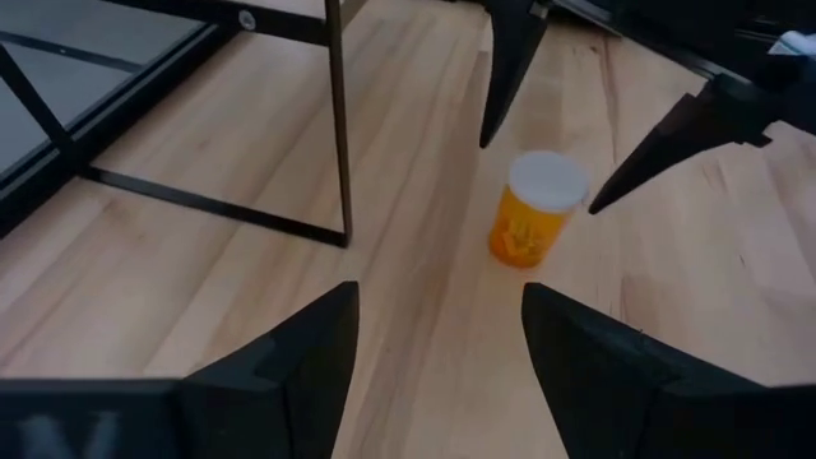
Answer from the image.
Q: Can you tell me the distance from the gripper's fingers to the white cap near [548, 180]?
A: Approximately 14.8 cm.
